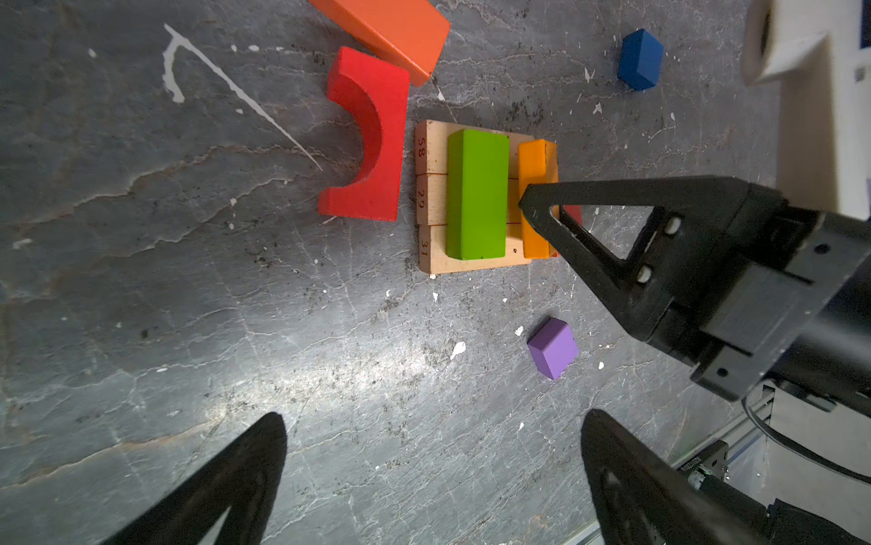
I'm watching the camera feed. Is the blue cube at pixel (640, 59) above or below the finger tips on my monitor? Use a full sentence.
The blue cube at pixel (640, 59) appears above the finger tips in the photo.
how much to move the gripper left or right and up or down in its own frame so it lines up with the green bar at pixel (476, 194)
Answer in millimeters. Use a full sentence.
Aligning the claw with the green bar at pixel (476, 194) in the gripper frame takes 23 millimeters to the right and 45 millimeters up.
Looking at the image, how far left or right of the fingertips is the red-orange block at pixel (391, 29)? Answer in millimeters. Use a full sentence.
Measured left/right from the fingertips, the red-orange block at pixel (391, 29) sits 18 millimeters to the left.
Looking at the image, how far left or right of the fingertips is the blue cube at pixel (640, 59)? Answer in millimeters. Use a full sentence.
Measured left/right from the fingertips, the blue cube at pixel (640, 59) sits 157 millimeters to the right.
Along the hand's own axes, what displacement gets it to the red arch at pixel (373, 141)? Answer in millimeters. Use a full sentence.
Measured from the fingertips in the end effector's frame, the red arch at pixel (373, 141) lies 26 millimeters to the left, 70 millimeters up and 83 millimeters forward.
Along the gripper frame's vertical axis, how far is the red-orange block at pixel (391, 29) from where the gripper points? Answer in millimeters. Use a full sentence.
The TCP, moving up or down in gripper coordinates to center on the red-orange block at pixel (391, 29), needs to go 112 millimeters up.
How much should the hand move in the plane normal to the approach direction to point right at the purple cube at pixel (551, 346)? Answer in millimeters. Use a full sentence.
The sideways and vertical offset from the gripper's axis to the purple cube at pixel (551, 346) is 85 millimeters to the right and 62 millimeters down.
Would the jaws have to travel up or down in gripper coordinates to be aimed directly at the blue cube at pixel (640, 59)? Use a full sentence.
In the gripper's own frame, the vertical direction toward the blue cube at pixel (640, 59) is up.
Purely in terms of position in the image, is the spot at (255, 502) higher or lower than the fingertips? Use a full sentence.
In the image, the spot at (255, 502) appears lower than the fingertips.
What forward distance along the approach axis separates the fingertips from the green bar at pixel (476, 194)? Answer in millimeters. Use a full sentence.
Along the gripper's pointing direction, the green bar at pixel (476, 194) lies ahead of the fingertips by 90 millimeters.
